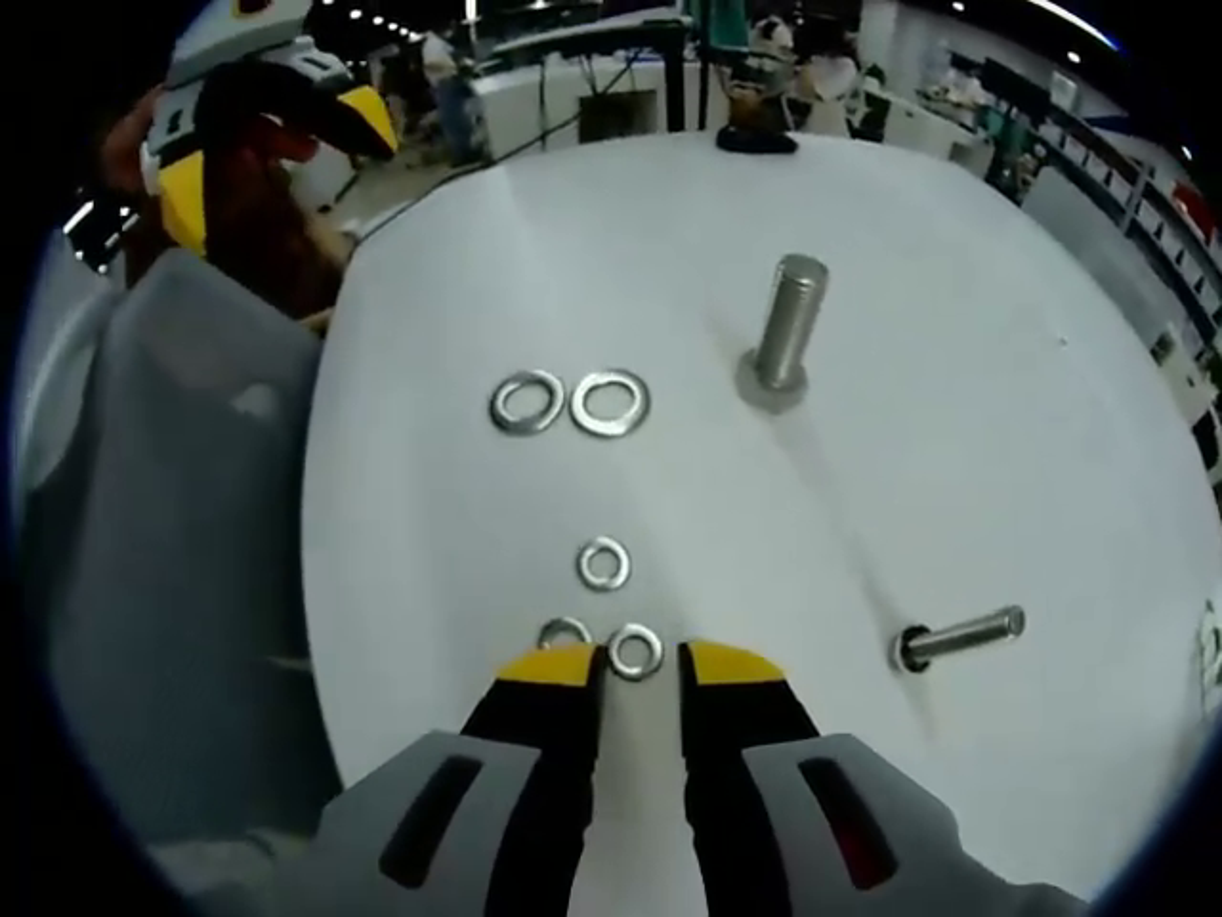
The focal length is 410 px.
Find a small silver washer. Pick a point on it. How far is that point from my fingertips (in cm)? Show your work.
Where the fingertips would meet: pixel (636, 650), depth ≈ 12.5 cm
Small silver washer: pixel (613, 377), depth ≈ 18.4 cm
Ahead = object depth - fingertip depth = 18.4 - 12.5 = 5.9 cm
Right of the fingertips ≈ -0.9 cm
Down from the fingertips ≈ -10.3 cm
Straight-line distance = sqrt(ahead^2 + right^2 + down^2) = sqrt(5.9^2 + (-0.9)^2 + (-10.3)^2) = 11.9 cm
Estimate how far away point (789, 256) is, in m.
0.121
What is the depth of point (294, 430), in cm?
20.0
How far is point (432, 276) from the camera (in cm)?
25.2
